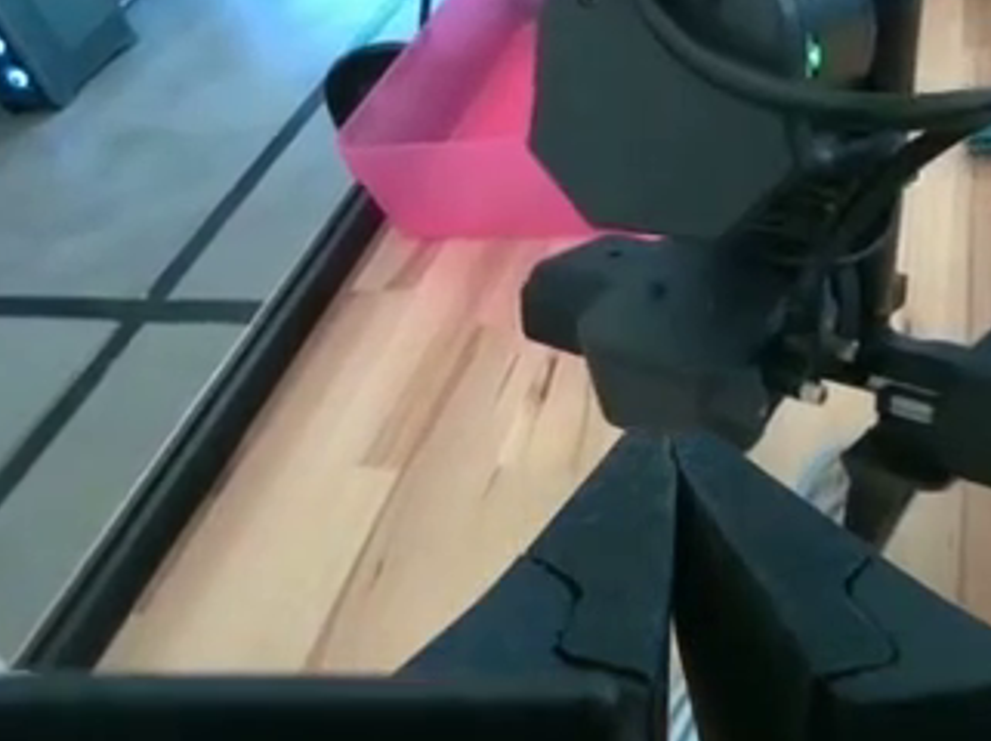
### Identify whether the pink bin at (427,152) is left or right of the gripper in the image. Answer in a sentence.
With the gripper as reference, the pink bin sits to the left.

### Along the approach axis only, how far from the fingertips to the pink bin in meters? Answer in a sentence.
The remaining forward travel before the fingers are even with the pink bin is 0.414 meters.

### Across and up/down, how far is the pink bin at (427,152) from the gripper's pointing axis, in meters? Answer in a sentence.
Aligning the claw with the pink bin at (427,152) in the gripper's own frame takes 0.091 meters to the left and 0.046 meters down.

